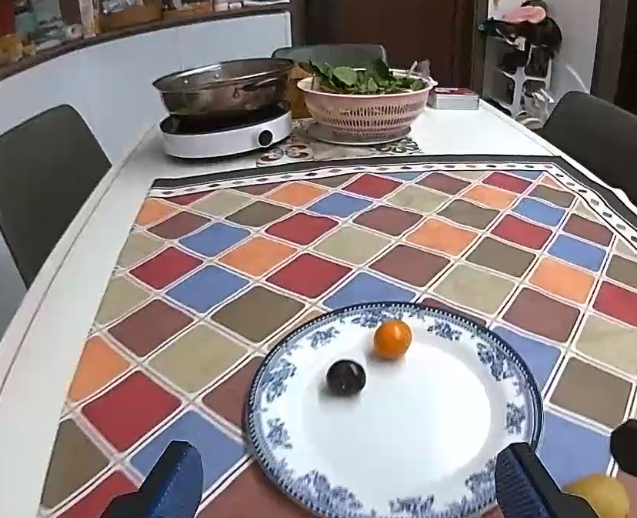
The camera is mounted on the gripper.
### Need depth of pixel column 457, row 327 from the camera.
That's 15.4 in.

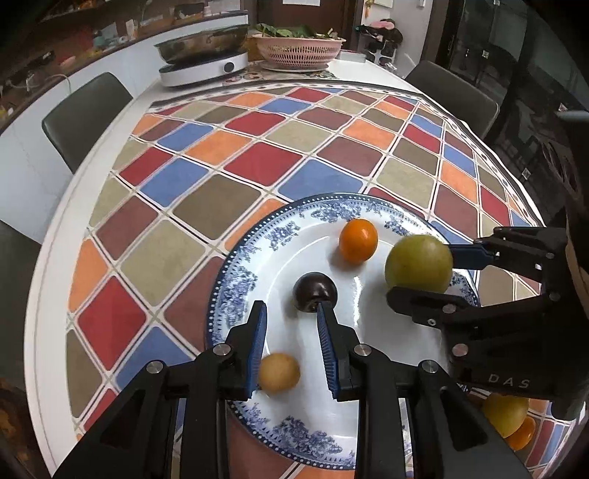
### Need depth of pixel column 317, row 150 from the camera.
That's 10.3 in.

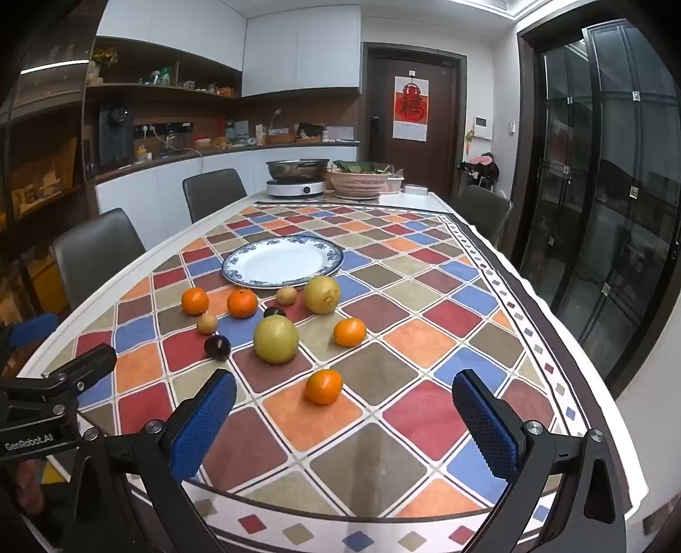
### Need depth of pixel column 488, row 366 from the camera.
That's 10.2 in.

